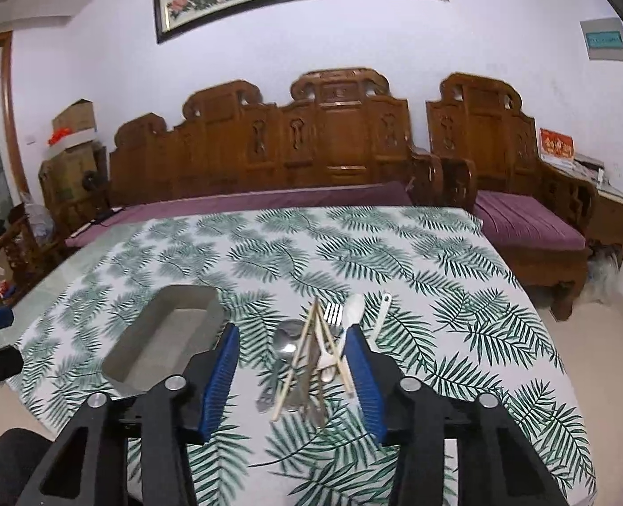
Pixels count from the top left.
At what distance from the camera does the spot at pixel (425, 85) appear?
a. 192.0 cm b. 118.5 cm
b.
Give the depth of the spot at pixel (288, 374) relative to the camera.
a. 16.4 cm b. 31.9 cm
b.
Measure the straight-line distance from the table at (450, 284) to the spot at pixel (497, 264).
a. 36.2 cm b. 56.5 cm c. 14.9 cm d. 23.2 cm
c.
